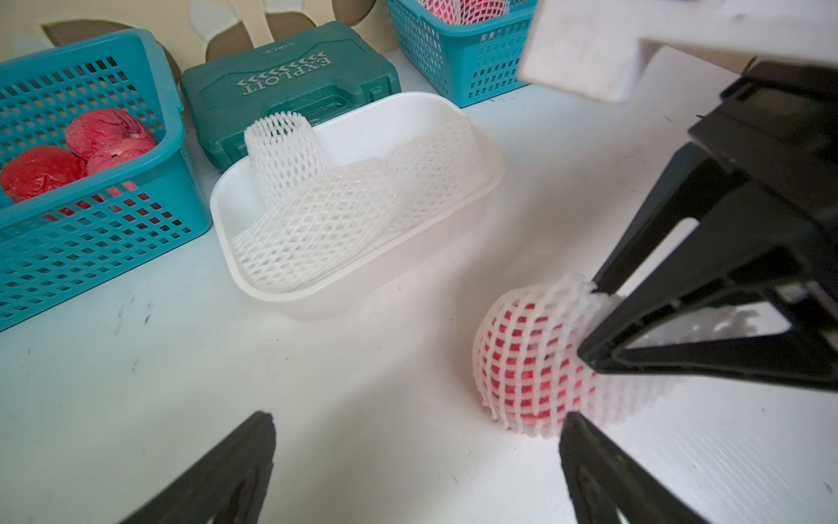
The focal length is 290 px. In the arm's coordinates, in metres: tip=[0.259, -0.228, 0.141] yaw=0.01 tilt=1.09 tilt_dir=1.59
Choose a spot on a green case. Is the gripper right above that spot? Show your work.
Green case: at (318, 73)
Going straight down, the gripper lands at: (421, 457)
Offset right in the image ≈ -0.123 m
Offset up in the image ≈ 0.378 m
Image right, in the arm's axes = (cos(yaw), sin(yaw)) = (cos(0.01), sin(0.01)) = (1.000, 0.010)
Image up, in the arm's axes = (-sin(yaw), cos(yaw)) = (-0.010, 1.000)
Move = offset right × image right + offset up × image up = -0.123 × (1.000, 0.010) + 0.378 × (-0.010, 1.000) = (-0.127, 0.377) m
Target = tip + move = (0.259, -0.228) + (-0.127, 0.377) = (0.132, 0.149) m
Length of the move = √((-0.127)² + 0.377²) = 0.398 m
Lined up (within 0.02 m)? 0.398 ≥ 0.02, so no
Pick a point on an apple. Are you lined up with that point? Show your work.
Apple: at (106, 126)
Going straight down, the gripper lands at: (421, 457)
Offset right in the image ≈ -0.325 m
Offset up in the image ≈ 0.271 m
Image right, in the arm's axes = (cos(yaw), sin(yaw)) = (cos(0.01), sin(0.01)) = (1.000, 0.010)
Image up, in the arm's axes = (-sin(yaw), cos(yaw)) = (-0.010, 1.000)
Move = offset right × image right + offset up × image up = -0.325 × (1.000, 0.010) + 0.271 × (-0.010, 1.000) = (-0.328, 0.268) m
Target = tip + move = (0.259, -0.228) + (-0.328, 0.268) = (-0.069, 0.040) m
Length of the move = √((-0.328)² + 0.268²) = 0.424 m
Lined up (within 0.02 m)? 0.424 ≥ 0.02, so no
